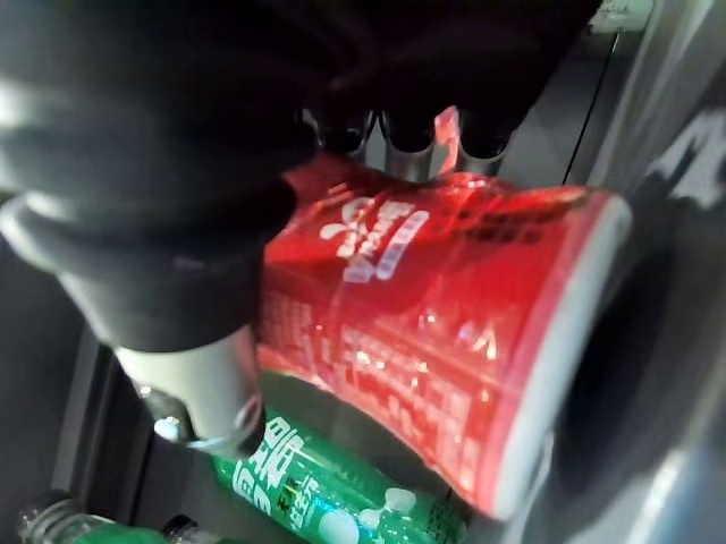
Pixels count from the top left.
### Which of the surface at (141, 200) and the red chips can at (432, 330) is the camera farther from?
I'd go with the red chips can at (432, 330).

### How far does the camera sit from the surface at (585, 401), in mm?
Maybe 74 millimetres.

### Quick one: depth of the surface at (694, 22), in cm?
I'd estimate 9.4 centimetres.

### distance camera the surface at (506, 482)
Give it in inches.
Roughly 2.4 inches.

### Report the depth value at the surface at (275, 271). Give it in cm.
The depth is 8.2 centimetres.

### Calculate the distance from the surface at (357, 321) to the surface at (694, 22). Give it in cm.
Somewhere around 12.9 centimetres.

